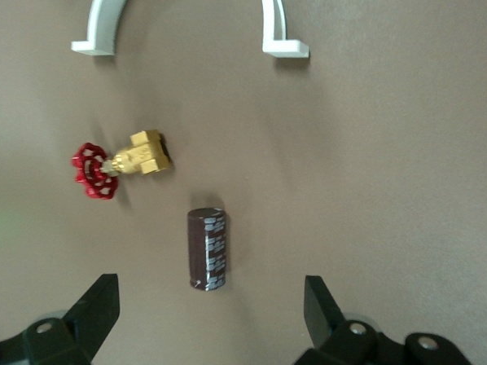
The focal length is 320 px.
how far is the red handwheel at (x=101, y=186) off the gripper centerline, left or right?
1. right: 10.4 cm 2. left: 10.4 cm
2.

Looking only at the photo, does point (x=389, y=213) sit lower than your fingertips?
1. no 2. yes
1.

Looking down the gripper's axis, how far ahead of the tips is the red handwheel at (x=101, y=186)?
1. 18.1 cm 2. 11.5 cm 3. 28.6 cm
2.

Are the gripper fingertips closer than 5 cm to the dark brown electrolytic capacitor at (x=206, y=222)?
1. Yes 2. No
2.

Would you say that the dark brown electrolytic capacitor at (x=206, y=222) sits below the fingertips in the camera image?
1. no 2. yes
1.

